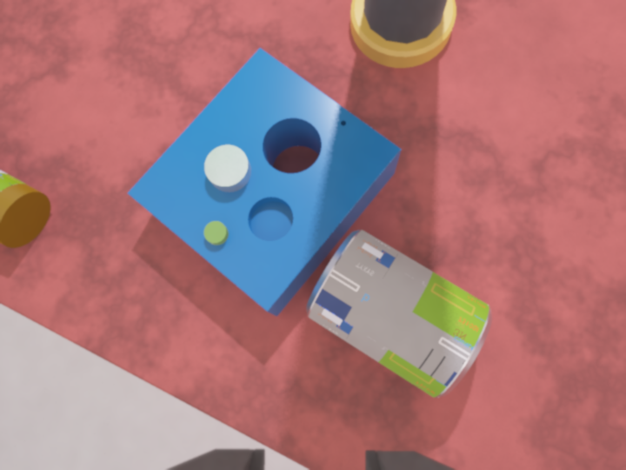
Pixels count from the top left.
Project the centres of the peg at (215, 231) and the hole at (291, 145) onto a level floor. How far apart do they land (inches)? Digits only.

3

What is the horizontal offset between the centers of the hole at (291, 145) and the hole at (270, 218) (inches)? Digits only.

2

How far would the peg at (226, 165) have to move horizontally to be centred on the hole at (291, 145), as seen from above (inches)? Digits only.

2

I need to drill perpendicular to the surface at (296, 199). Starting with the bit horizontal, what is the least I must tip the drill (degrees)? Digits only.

90

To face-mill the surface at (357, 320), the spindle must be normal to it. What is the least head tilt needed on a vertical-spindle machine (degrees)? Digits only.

37

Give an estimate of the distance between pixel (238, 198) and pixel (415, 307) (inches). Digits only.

6

